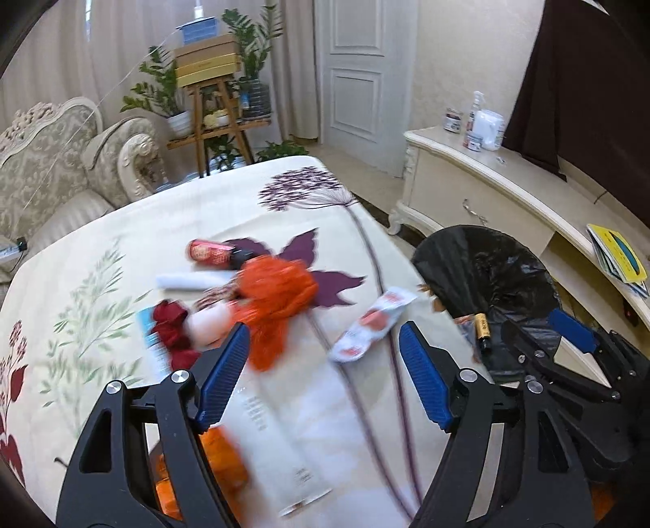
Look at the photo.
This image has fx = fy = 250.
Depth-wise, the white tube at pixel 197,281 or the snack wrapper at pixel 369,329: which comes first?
the snack wrapper

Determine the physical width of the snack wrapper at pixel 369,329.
21 millimetres

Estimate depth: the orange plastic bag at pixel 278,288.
167 millimetres

